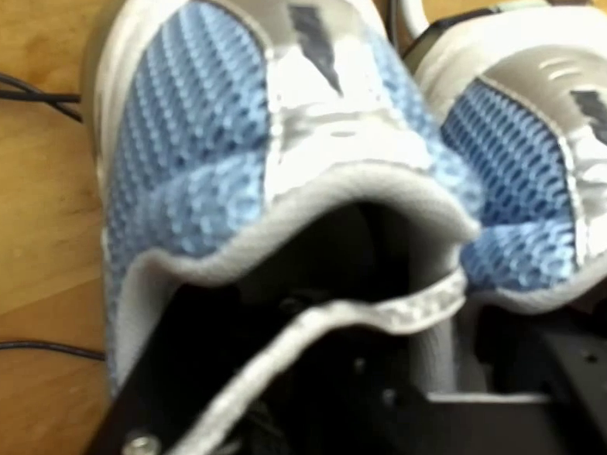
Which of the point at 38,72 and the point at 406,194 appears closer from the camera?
the point at 406,194

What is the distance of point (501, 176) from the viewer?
128 millimetres

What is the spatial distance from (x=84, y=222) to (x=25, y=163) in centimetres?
3.0

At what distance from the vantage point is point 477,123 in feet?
0.47

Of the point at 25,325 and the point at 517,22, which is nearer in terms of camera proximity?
the point at 517,22

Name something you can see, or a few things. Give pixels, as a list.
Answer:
- thin black cable (6, 94)

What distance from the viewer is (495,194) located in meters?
0.13

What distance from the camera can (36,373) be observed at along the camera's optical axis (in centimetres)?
26.0

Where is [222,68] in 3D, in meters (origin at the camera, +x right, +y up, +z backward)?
(-0.015, 0.029, -0.103)

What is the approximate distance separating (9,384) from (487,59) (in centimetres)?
24.0

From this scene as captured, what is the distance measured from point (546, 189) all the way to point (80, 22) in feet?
0.49

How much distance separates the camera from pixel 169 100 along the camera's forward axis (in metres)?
0.11

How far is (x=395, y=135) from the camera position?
0.10 meters

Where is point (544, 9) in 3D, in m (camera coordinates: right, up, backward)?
(0.069, 0.062, -0.158)

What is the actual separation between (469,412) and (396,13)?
0.15 metres

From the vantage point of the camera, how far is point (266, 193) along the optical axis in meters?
0.09

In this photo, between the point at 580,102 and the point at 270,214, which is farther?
the point at 580,102

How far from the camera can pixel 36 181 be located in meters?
0.21
